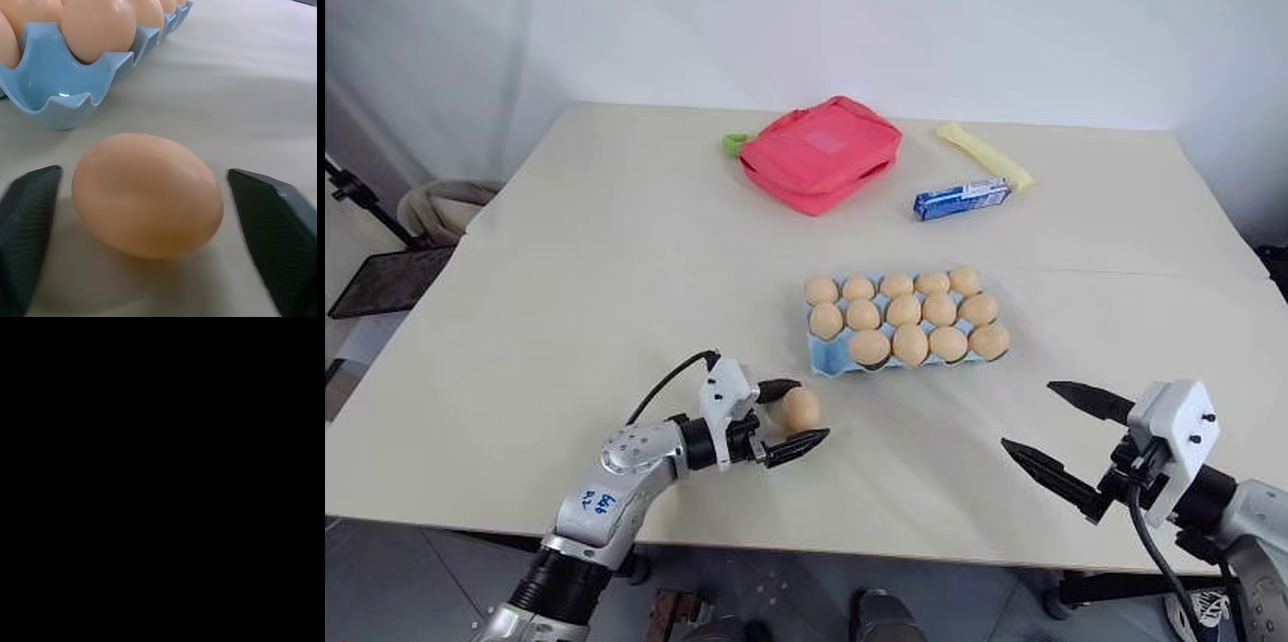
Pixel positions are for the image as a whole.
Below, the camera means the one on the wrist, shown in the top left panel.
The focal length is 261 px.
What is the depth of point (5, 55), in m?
0.136
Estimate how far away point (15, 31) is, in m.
0.154
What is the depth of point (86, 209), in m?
0.085
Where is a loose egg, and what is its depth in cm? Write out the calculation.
Location: (147, 193)
Edges: (79, 161), (217, 230)
Apparent span = sqrt((217 - 79)**2 + (230 - 161)**2) = 154 px
Actual span ~ 5.1 cm
Distance = focal length * actual span / apparent span = 261 * 5.1 / 154 = 8.6 cm
